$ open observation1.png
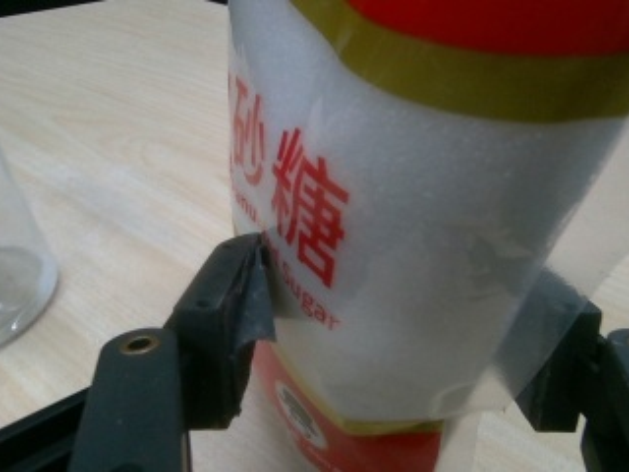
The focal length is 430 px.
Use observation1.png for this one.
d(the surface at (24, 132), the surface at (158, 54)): 18.3 cm.
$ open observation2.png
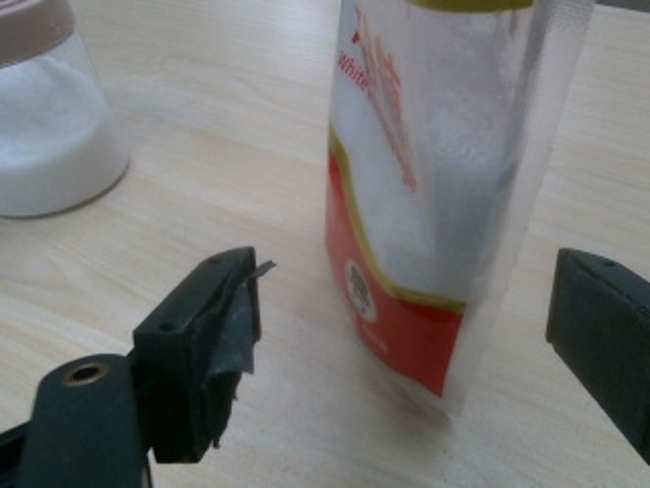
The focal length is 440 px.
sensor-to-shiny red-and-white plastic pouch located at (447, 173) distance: 8.5 cm.
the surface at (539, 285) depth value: 19.5 cm.
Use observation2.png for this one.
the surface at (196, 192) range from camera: 24.6 cm.
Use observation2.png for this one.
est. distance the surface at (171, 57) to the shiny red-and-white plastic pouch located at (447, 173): 34.4 cm.
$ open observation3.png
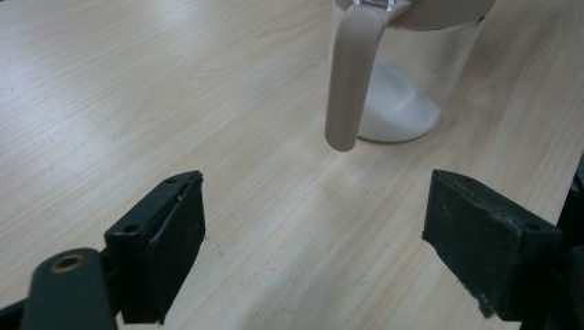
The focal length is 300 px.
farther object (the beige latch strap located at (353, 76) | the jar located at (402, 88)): The jar.
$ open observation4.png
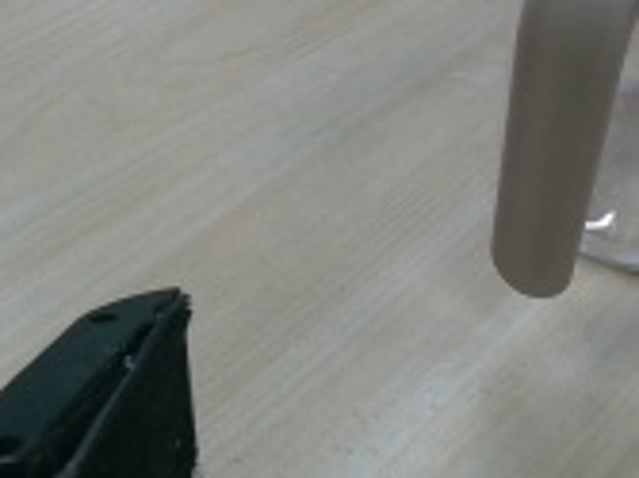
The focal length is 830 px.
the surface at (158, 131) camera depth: 24.6 cm.
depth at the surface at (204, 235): 21.6 cm.
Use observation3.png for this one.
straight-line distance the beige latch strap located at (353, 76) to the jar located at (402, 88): 4.7 cm.
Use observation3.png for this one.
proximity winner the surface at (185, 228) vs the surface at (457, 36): The surface at (185, 228).
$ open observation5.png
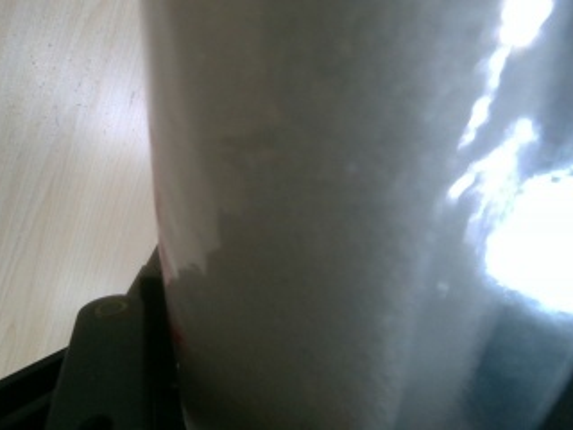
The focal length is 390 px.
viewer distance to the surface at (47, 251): 25.0 cm.
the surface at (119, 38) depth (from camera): 26.0 cm.
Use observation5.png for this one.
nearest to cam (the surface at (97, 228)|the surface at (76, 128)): The surface at (76, 128).
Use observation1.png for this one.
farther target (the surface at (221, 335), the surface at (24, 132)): The surface at (24, 132).
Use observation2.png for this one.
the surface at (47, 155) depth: 21.4 cm.
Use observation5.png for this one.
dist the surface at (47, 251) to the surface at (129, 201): 11.8 cm.
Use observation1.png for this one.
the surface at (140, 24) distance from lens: 52.3 cm.
